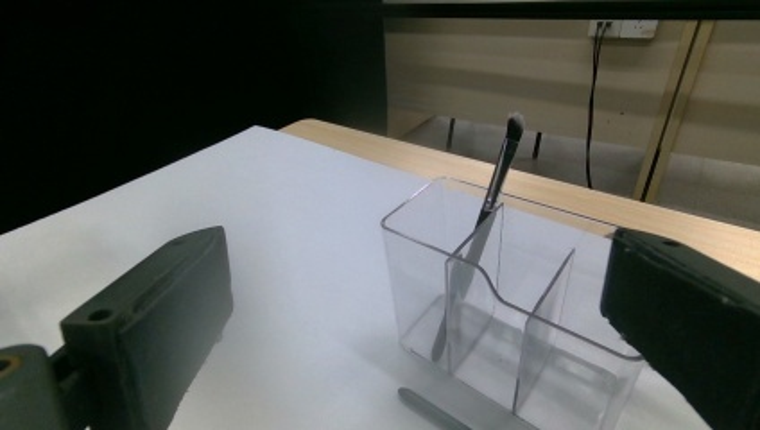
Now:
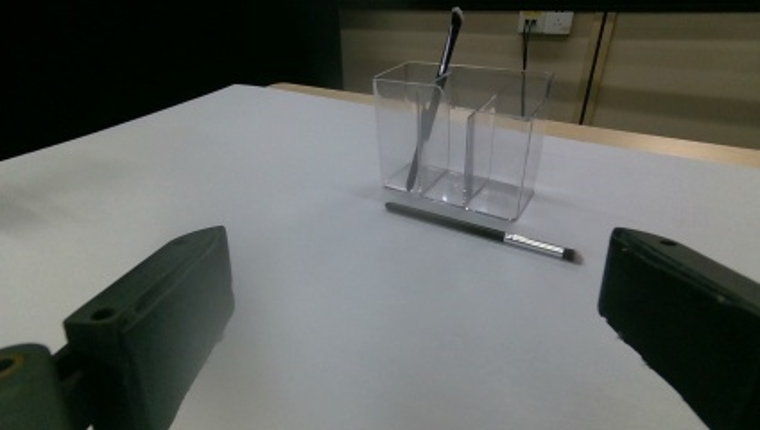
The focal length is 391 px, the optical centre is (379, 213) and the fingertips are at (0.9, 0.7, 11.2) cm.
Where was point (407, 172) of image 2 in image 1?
[436, 326]
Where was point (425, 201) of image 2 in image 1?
[456, 384]
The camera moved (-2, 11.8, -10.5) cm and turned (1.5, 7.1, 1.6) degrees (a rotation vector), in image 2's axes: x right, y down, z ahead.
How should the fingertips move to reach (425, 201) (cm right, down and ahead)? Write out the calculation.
Same point in image 1: (456, 384)
Lens distortion: small
Without the rotation = (456, 384) rotated by (-1.5, -7.1, -1.6) degrees = (412, 392)
Shift in y = 392 - 201 = 191 px
Pixels from centre = 392 - 213 = 179 px
Depth = (focal length * move down - pixels from centre * move ahead) / shift = (391 * 11.8 - 179 * (-10.5)) / 191 = (4613.8 - (-1879.5)) / 191 = 6493.3 / 191 = 34.0 cm
Right of the camera = (x - centre x) * depth / focal length = (425 - 379) * 34.0 / 391 = 4.0 cm
Down from the camera = (y - centre y) * depth / focal length = (201 - 213) * 34.0 / 391 = -1.0 cm
From the fingertips = (right, down, depth) - fingertips = (4.0, -1.0, 34.0) - (0.9, 0.7, 11.2) = (3.1, -1.7, 22.8) cm
If I closed now, would that point be between the fingertips? no
